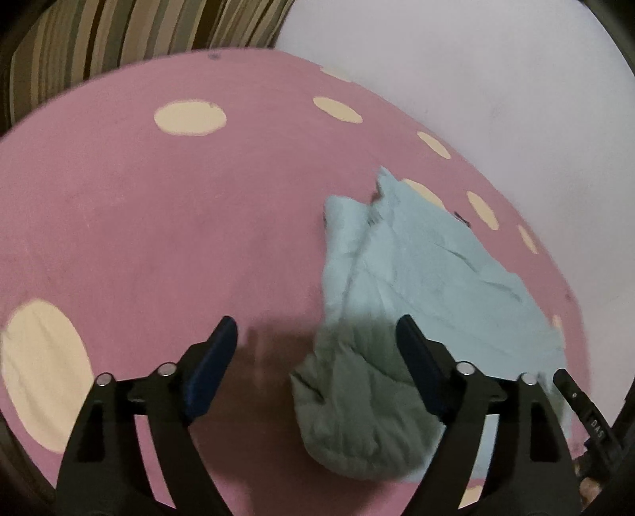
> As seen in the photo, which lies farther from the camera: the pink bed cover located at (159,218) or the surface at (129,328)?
The pink bed cover located at (159,218).
